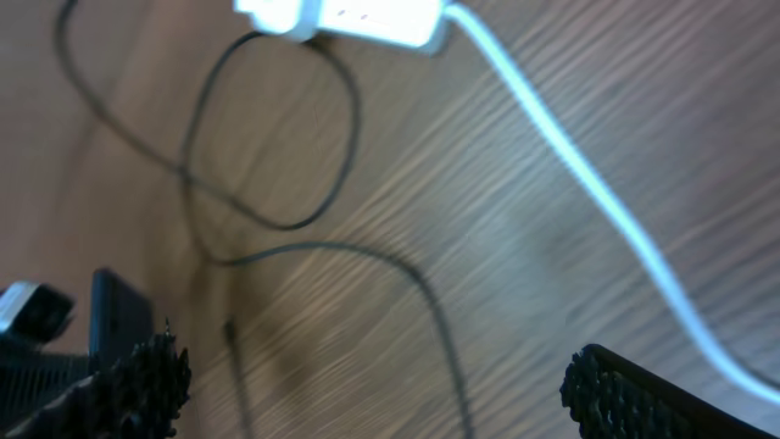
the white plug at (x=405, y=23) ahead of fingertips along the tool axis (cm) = 24.4
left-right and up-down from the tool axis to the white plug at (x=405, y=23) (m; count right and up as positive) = (+0.012, +0.081)
